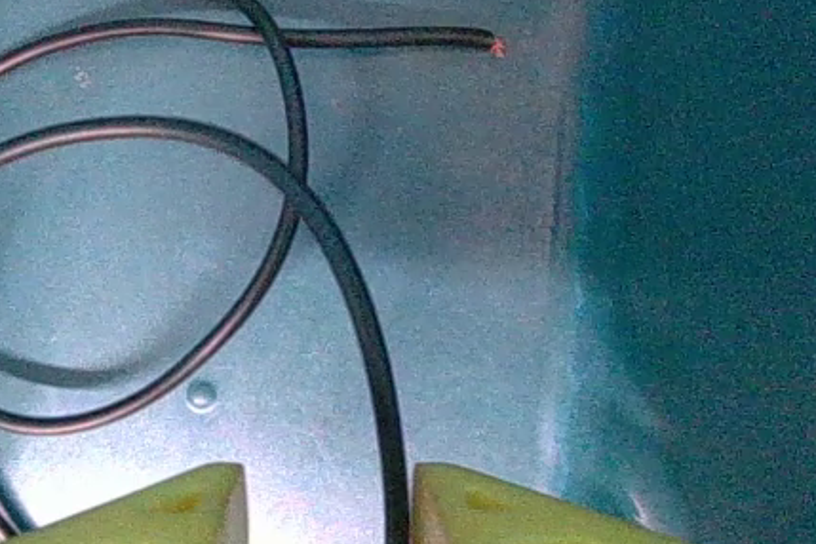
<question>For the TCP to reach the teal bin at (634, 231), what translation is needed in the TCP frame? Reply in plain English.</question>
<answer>Approximately 0.049 m to the right, 0.018 m up and 0.039 m forward.</answer>
